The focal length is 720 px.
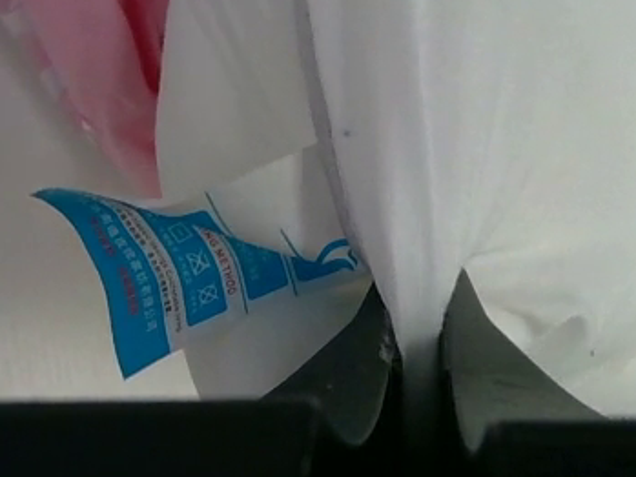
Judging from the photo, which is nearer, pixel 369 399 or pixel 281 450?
pixel 281 450

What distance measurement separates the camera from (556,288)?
0.152 m

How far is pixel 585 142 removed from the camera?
158mm

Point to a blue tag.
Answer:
[183,272]

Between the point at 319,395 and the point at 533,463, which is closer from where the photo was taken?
the point at 533,463

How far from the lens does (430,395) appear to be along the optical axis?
9.5 centimetres

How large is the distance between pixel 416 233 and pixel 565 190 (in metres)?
0.054

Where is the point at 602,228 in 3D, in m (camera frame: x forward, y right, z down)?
(0.161, 0.067, -0.002)

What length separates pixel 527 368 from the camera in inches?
3.46

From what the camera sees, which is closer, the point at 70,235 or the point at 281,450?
the point at 281,450

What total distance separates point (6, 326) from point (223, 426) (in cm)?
29.5

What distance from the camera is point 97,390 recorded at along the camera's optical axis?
12.81 inches

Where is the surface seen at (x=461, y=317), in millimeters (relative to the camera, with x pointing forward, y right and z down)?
(108, 22, 12)

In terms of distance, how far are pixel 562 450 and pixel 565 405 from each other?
4.6cm

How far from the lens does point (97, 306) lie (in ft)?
1.073

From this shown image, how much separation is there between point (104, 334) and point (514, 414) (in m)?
0.280

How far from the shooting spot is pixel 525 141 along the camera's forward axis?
0.147 metres

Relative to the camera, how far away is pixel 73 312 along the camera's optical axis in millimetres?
321
